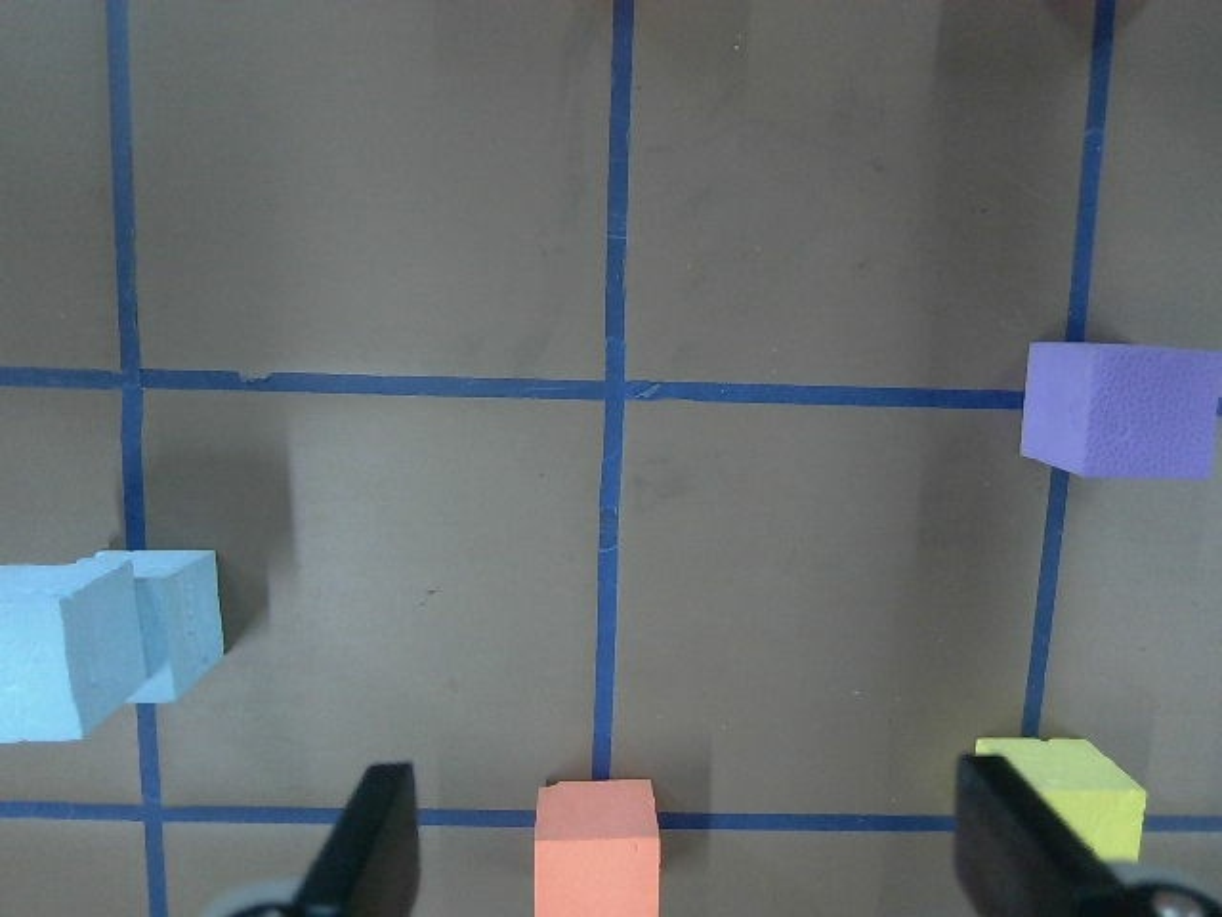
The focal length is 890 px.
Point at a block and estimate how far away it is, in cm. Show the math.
Location: (596, 830)
Endpoints: (535, 848), (659, 848)
Size in pixels = 659 − 535 = 124 px
Actual size ≈ 6.1 cm
Depth = focal length × actual size / size in pixels = 890 × 6.1 / 124 = 43.8 cm
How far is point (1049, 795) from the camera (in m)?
0.434
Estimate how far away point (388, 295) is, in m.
0.446
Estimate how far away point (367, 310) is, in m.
0.447
